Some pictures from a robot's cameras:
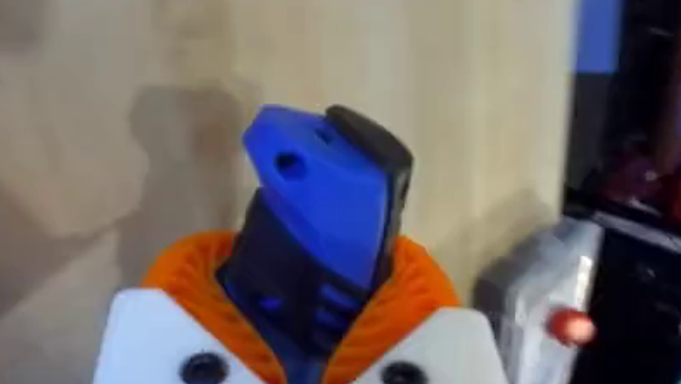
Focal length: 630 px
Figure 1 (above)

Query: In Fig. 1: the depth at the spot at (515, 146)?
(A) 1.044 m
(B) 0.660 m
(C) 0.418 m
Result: C
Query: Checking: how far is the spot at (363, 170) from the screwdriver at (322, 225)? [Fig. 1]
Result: 0.018 m
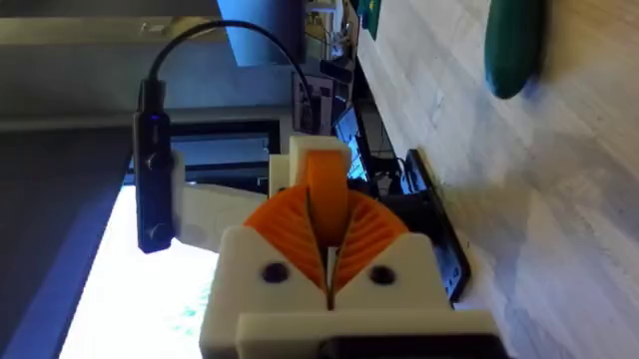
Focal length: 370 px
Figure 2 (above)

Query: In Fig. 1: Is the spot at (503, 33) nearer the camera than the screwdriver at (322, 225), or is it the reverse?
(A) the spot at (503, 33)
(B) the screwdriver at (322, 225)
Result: B
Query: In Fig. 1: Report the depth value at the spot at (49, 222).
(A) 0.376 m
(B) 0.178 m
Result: B
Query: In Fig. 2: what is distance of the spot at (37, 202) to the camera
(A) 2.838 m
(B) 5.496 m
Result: A
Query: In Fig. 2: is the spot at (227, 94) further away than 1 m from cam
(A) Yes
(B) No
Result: A
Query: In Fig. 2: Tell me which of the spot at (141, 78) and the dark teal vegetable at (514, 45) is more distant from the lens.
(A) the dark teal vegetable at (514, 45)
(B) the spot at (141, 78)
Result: B
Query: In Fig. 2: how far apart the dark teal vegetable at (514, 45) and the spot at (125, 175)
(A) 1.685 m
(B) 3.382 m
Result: B
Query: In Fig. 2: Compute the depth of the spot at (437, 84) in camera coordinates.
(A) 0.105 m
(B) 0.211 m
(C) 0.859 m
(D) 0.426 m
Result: D
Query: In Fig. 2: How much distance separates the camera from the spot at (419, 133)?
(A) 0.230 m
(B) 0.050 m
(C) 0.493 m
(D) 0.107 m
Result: C
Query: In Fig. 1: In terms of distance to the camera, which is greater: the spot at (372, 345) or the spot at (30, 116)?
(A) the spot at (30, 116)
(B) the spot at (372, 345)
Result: A
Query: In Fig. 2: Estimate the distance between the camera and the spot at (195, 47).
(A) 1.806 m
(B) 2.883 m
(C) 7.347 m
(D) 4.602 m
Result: B
